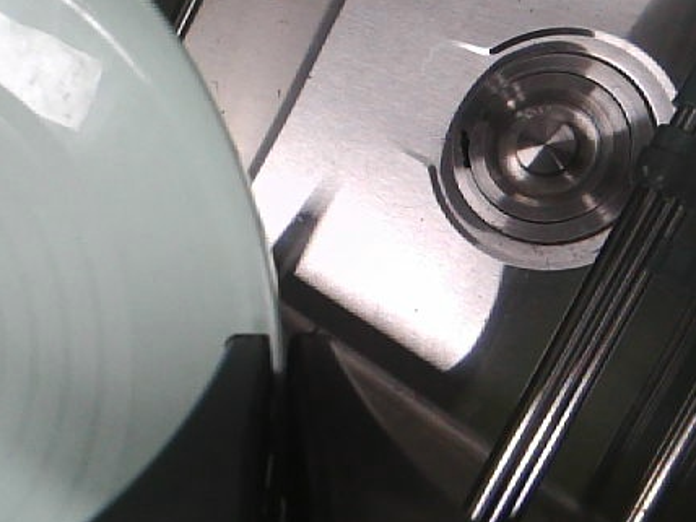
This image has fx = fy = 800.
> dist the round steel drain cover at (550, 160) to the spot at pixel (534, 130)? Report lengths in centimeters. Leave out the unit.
1.9
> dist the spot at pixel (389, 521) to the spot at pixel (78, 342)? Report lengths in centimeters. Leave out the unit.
9.2
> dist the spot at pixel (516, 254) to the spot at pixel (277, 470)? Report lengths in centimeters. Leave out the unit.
36.5
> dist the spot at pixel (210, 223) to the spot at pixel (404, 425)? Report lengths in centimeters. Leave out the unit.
35.5
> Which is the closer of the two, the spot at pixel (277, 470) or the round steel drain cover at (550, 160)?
spot at pixel (277, 470)
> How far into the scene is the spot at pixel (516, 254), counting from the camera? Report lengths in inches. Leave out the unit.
18.1
